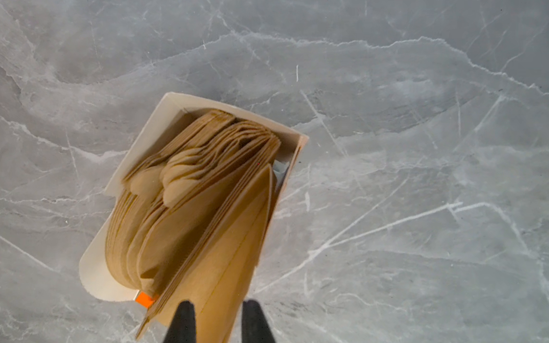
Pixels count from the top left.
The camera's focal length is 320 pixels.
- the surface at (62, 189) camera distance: 21 cm
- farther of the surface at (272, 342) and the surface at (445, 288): the surface at (445, 288)
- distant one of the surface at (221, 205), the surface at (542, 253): the surface at (542, 253)
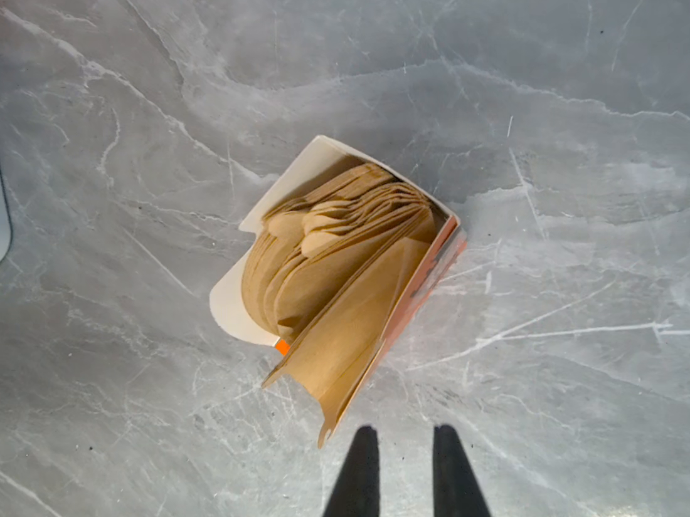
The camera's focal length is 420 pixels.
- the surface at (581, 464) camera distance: 21 cm
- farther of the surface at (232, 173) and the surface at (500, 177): the surface at (232, 173)
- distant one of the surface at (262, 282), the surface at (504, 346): the surface at (504, 346)
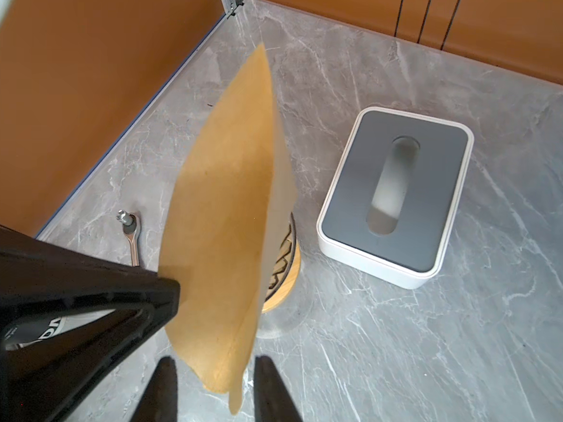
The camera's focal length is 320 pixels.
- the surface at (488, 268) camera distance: 41 cm
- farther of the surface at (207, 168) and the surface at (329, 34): the surface at (329, 34)
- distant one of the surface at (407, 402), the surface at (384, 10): the surface at (384, 10)
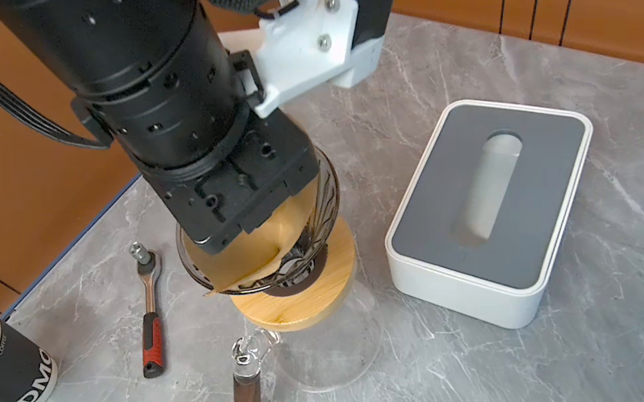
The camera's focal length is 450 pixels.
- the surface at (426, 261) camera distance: 37 cm
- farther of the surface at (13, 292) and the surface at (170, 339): the surface at (13, 292)
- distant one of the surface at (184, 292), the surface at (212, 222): the surface at (184, 292)
